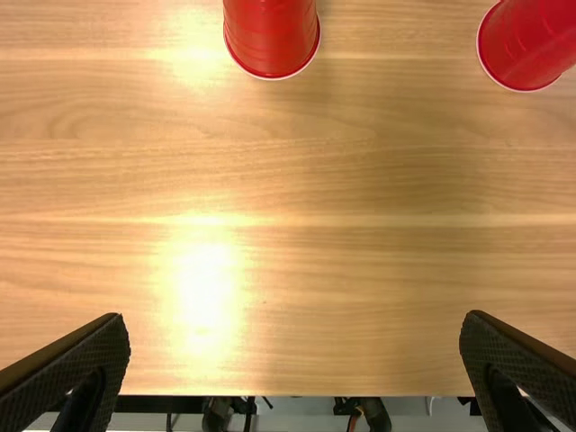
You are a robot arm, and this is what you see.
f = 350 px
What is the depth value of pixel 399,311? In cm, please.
35.5 cm
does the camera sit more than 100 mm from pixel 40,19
yes
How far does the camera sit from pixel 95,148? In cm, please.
34.5 cm
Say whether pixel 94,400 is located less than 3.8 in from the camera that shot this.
yes
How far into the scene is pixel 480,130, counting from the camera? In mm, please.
351 mm
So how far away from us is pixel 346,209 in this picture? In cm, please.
35.1 cm
